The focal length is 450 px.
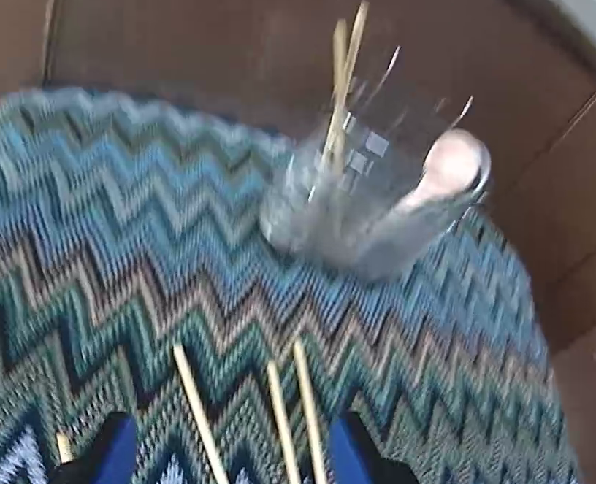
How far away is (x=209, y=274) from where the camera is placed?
319 mm

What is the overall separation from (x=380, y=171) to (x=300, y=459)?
19.7 centimetres

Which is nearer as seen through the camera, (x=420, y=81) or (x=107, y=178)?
(x=107, y=178)

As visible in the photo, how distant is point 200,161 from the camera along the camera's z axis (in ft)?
1.289

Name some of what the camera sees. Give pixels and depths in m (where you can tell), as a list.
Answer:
- loose pale wooden chopsticks (224,483): 0.227 m
- wire-and-glass utensil holder (369,206)
- blue-green zigzag knitted cloth (110,279): 0.278 m

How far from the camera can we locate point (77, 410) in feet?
0.710

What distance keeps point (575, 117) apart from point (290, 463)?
20.29 inches

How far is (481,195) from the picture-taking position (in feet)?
1.091

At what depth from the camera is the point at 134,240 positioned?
307mm

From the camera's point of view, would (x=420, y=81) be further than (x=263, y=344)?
Yes

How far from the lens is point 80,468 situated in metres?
0.080

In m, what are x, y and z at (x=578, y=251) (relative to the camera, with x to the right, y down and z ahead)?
(0.503, -0.001, 0.688)

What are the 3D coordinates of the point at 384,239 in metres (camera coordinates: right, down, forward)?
(0.069, -0.003, 0.352)

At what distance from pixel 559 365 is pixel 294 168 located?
3.346 ft

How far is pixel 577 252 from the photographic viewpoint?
27.18 inches

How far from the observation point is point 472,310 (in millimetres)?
440

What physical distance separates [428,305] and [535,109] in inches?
11.02

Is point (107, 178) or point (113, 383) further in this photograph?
point (107, 178)
